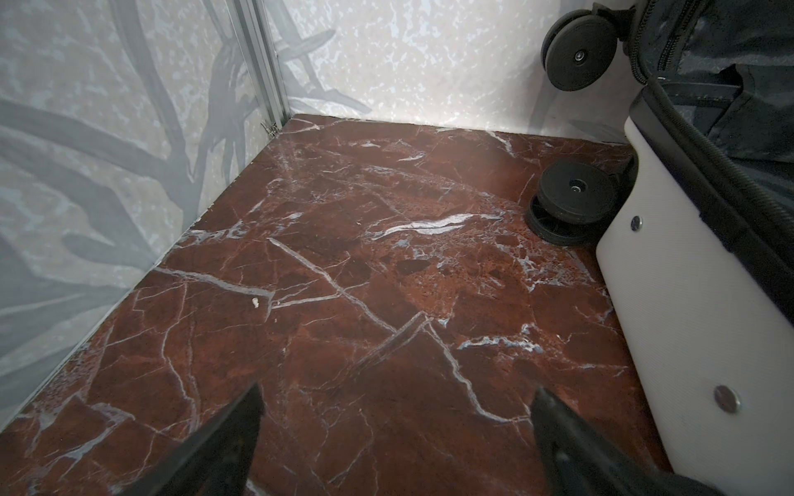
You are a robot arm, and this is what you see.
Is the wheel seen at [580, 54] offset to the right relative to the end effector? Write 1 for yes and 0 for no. 1
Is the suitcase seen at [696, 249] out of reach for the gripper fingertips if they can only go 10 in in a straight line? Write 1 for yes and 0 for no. 0
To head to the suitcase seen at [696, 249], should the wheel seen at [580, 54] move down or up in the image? down
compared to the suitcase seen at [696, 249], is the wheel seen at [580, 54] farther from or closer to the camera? farther
